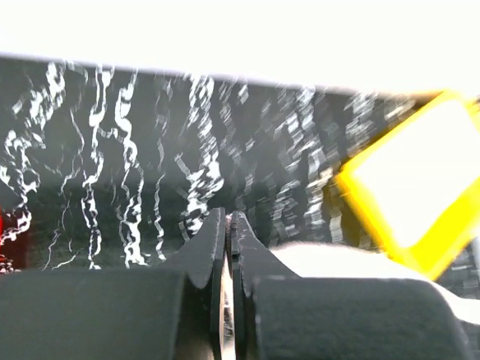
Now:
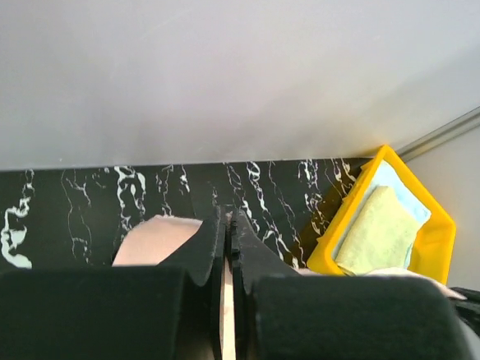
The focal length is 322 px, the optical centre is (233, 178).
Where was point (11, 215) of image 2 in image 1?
[122, 96]
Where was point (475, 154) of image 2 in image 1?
out of view
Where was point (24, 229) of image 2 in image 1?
[128, 106]
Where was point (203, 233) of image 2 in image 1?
on the gripper
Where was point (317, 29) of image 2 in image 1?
out of view
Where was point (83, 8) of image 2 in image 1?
out of view
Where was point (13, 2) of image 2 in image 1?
out of view
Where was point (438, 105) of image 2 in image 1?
out of view
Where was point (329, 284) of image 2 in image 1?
on the gripper
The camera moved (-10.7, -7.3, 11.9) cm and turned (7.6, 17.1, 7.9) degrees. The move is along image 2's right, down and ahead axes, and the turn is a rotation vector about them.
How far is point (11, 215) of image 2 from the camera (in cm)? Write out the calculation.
In image 1: (122, 96)
Lens distortion: small
Corrected for the turn = (122, 96) rotated by (-7.6, -17.1, -7.9) degrees = (-7, 156)
Shift in y = 156 - 215 = -59 px
Pixels from centre = 156 - 178 = -22 px
Depth = (focal length · move down - pixels from centre · move ahead) / shift = (322 · (-7.3) - (-22) · 11.9) / (-59) = (-2350.6 - (-261.8)) / (-59) = -2088.8 / (-59) = 35.4 cm
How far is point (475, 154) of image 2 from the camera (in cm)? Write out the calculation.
In image 1: out of view, so can't triangulate
Estimated depth ≈ 66.6 cm
